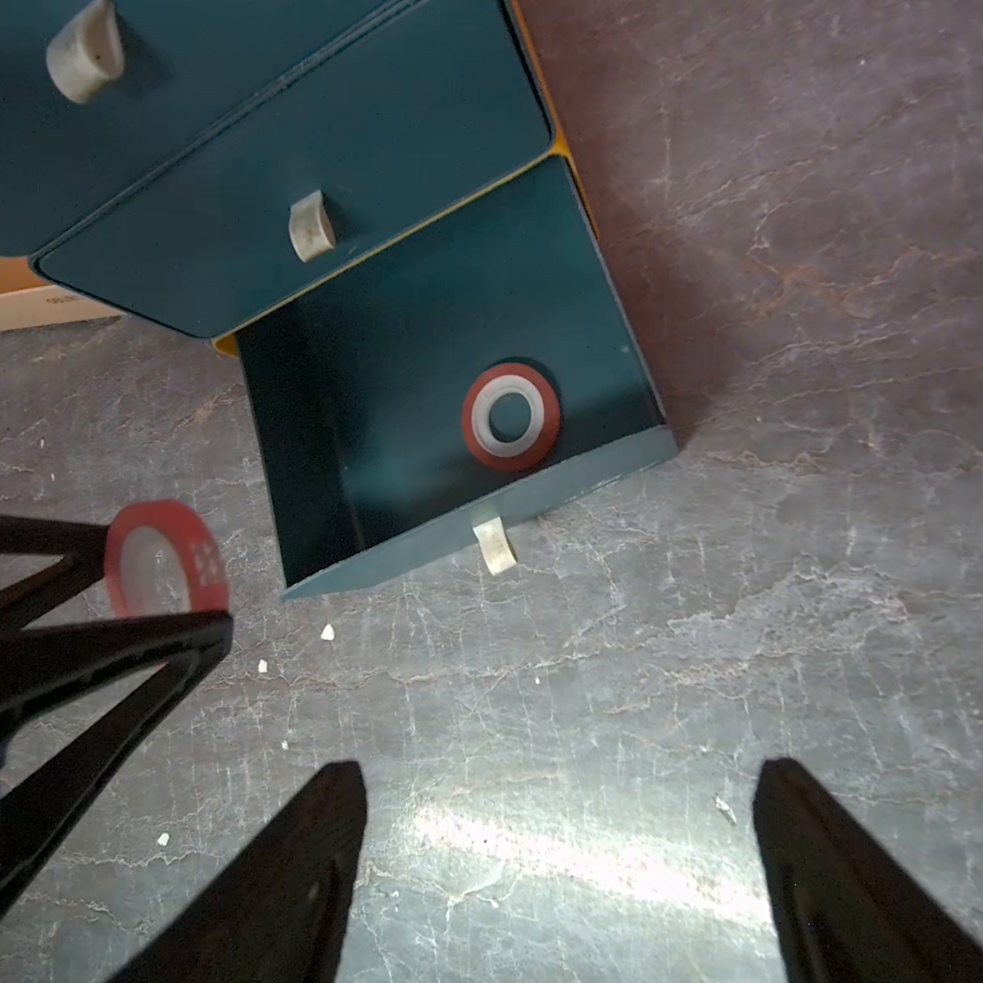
Measured at the fingertips, my distance to the teal drawer @ (410, 120) is 197 mm.
Seen from the camera, the bottom drawer @ (367, 360) lies at a depth of 324 mm.
Aiming the tool tip at the bottom drawer @ (367, 360) without moving forward requires 110 mm left and 2 mm up.
